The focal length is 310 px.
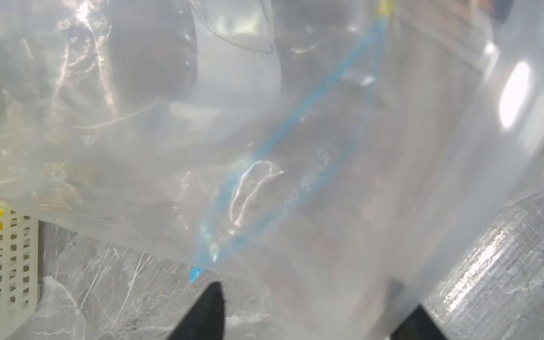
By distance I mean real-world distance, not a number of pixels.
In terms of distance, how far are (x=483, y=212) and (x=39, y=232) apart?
410mm

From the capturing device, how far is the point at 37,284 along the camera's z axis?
1.162ft

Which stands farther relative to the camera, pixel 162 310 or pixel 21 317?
pixel 21 317

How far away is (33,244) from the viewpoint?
339 mm

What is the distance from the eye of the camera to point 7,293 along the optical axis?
0.319m

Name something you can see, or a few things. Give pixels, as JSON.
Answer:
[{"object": "empty clear bag", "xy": [210, 54]}]

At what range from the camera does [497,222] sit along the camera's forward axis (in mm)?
214

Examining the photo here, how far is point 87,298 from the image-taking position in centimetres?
33.8

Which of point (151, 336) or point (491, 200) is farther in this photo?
point (151, 336)

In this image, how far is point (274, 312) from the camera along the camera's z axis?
0.904 feet

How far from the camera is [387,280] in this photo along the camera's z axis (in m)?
0.244

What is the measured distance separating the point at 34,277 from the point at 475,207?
0.407m

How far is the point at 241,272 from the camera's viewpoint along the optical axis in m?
0.281

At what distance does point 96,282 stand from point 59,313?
5.1 cm

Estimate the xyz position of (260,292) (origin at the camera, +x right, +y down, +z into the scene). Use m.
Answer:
(-0.007, 0.093, 0.276)

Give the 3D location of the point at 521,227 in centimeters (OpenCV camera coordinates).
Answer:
(17.9, 3.9, 20.9)

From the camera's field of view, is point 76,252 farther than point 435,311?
Yes

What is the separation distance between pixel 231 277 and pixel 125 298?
4.33 inches
